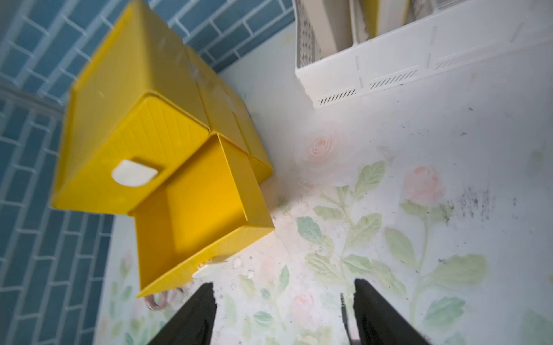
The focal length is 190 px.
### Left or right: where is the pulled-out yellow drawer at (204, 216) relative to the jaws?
left

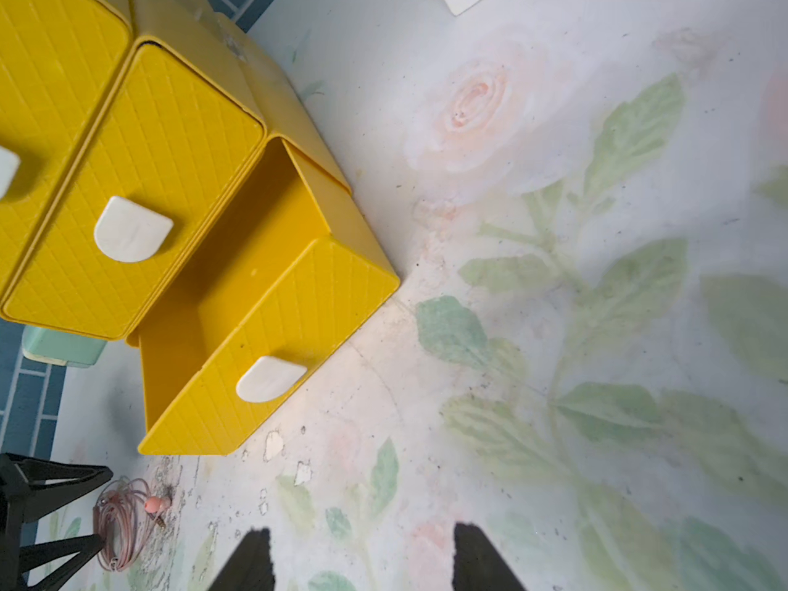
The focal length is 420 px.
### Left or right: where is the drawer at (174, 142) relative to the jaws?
left

